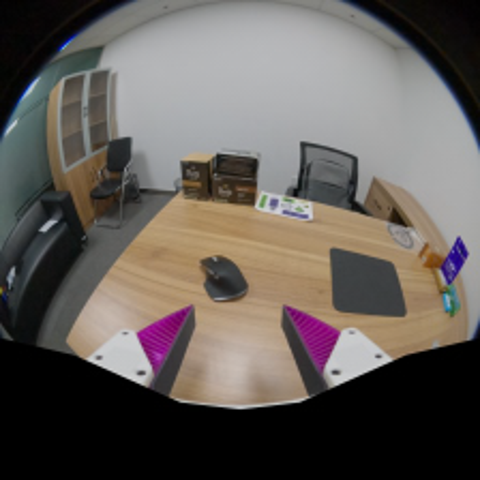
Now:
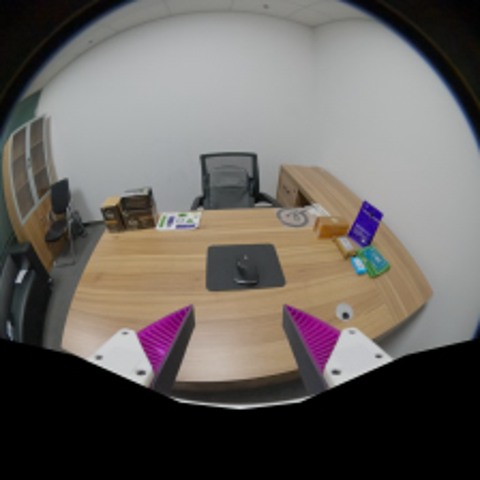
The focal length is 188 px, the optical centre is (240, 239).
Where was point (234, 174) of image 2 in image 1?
[337, 172]
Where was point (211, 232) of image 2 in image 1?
[327, 230]
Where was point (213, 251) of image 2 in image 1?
[335, 256]
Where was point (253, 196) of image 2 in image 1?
[350, 202]
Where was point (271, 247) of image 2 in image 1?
[391, 266]
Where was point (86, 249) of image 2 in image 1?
[137, 216]
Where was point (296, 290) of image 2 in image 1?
[413, 322]
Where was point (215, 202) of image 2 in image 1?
[312, 197]
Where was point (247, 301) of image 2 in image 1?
[376, 330]
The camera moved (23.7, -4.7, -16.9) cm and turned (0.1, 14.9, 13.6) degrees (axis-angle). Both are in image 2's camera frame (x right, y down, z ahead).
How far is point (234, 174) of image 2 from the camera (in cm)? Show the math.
Same point in image 1: (337, 172)
Lens distortion: too large to triangulate
Depth by eye ≈ 121.7 cm
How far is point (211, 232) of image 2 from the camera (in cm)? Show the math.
Same point in image 1: (327, 230)
Lens distortion: too large to triangulate
Depth by eye ≈ 77.8 cm
